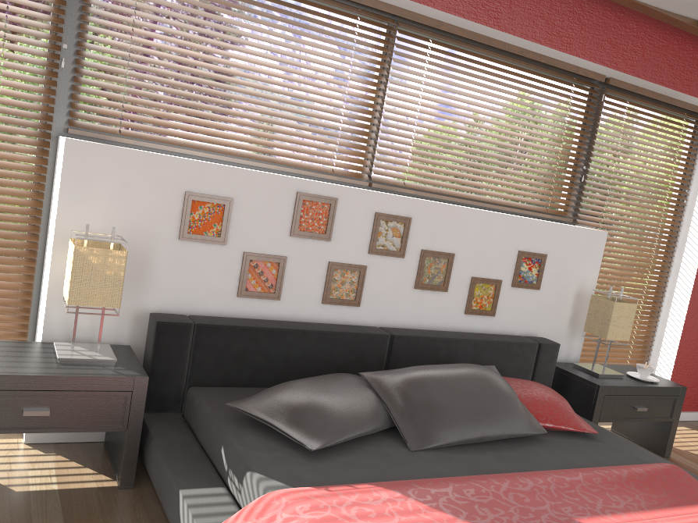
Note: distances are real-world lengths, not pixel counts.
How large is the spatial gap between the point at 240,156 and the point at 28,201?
908 millimetres

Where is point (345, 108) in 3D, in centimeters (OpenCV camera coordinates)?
(-2, -74, 339)

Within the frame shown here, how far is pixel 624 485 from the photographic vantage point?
7.92 feet

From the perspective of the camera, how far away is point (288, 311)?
3.16 m

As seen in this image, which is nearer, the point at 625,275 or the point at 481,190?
the point at 481,190

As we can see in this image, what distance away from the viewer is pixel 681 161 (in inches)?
182

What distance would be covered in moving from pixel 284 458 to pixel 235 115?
5.31ft

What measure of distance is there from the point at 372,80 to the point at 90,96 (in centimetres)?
134

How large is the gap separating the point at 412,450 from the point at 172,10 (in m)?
2.10

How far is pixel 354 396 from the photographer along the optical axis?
2606mm

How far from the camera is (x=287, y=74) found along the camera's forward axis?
331cm

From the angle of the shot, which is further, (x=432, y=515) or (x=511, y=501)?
(x=511, y=501)

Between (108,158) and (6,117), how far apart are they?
1.52 feet

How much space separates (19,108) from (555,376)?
9.63 ft

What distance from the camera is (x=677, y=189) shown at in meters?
4.65

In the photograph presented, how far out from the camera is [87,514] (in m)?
2.30

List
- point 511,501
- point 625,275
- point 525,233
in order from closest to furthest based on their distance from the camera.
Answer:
point 511,501, point 525,233, point 625,275

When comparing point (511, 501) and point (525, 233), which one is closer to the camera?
point (511, 501)

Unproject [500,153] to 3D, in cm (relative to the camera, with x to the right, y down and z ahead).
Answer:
(86, -62, 394)

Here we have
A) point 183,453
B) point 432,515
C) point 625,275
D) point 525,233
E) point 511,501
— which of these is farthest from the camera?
point 625,275

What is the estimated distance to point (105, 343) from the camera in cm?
282

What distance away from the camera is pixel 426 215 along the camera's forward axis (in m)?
3.39

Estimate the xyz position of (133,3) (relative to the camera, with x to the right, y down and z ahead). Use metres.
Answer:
(-0.89, -1.06, 2.90)
